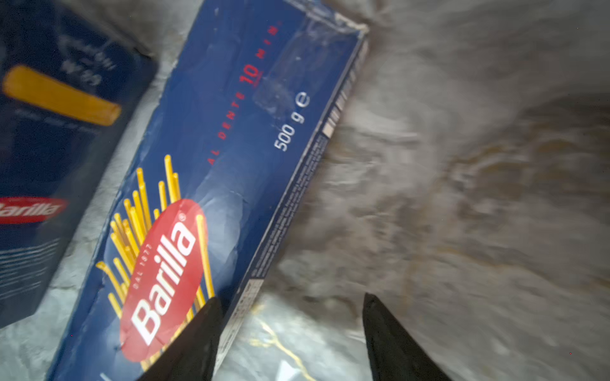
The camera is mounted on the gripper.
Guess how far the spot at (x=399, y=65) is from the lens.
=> 10.7 cm
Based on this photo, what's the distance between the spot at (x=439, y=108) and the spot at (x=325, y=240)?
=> 8.3 cm
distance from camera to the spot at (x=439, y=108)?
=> 10.4 cm
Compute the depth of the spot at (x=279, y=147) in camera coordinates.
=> 9.3 cm
